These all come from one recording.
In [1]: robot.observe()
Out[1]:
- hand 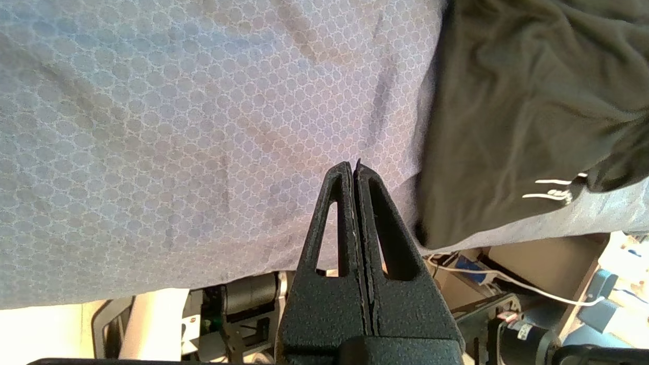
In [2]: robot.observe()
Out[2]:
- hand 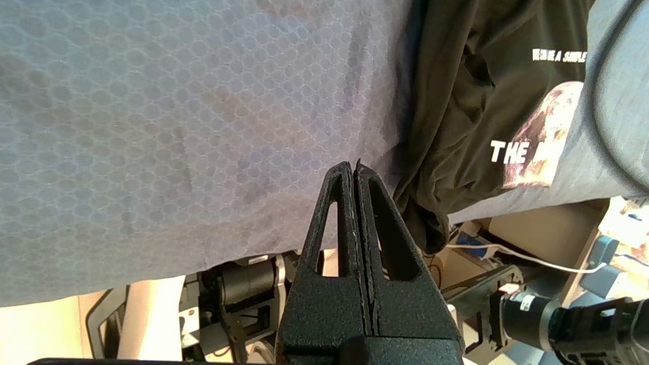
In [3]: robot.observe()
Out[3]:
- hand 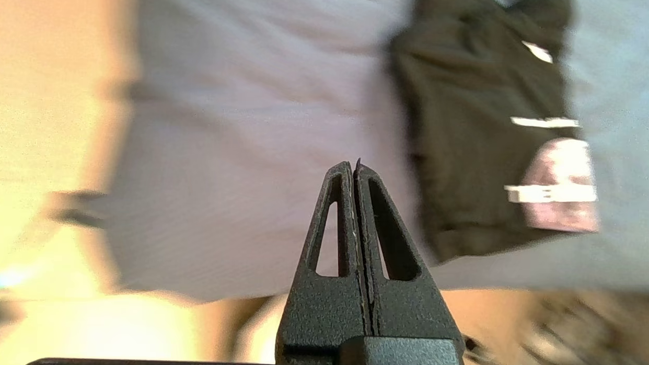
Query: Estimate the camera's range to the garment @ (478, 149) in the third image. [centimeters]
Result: 38.3 cm
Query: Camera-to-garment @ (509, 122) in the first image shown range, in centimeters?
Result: 28.4 cm
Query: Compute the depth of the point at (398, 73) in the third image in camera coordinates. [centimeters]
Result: 37.6 cm
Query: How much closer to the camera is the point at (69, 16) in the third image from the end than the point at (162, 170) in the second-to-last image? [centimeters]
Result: 3.7 cm
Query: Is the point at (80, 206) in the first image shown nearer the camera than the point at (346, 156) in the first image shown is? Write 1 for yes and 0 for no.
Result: 1
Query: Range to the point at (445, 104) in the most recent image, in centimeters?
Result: 38.1 cm
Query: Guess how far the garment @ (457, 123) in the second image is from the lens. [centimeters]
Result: 25.3 cm
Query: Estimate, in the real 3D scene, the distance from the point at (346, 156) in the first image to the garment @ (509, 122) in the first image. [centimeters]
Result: 15.3 cm
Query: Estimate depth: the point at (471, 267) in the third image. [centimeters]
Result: 45.3 cm
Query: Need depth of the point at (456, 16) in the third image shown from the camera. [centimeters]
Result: 40.0 cm
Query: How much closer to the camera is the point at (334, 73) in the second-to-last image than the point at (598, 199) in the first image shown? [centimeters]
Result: 39.1 cm
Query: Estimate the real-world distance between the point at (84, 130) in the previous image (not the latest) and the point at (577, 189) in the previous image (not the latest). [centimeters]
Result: 72.5 cm
